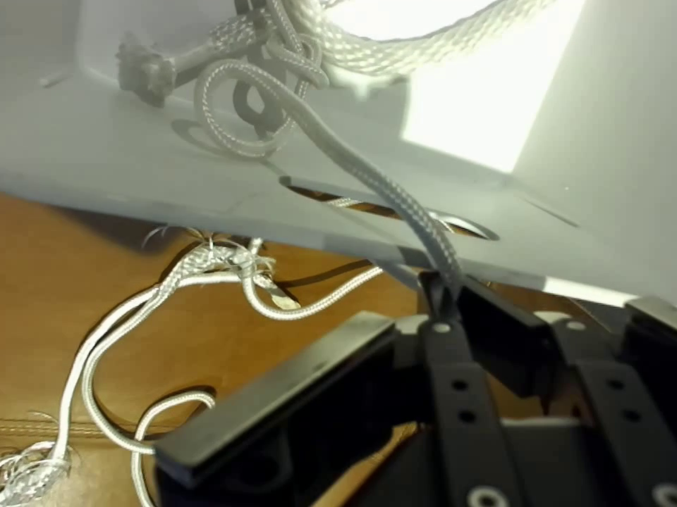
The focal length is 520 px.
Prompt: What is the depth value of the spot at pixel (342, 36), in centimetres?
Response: Roughly 27 centimetres

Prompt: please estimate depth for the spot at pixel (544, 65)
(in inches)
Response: Roughly 13 inches

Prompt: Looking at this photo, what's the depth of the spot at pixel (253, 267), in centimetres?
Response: Roughly 33 centimetres

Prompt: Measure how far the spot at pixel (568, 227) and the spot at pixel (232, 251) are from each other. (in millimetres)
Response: Roughly 201 millimetres

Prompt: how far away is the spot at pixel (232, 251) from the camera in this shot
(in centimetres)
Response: Roughly 32 centimetres

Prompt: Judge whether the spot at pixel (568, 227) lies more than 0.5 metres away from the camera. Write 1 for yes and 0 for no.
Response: 0

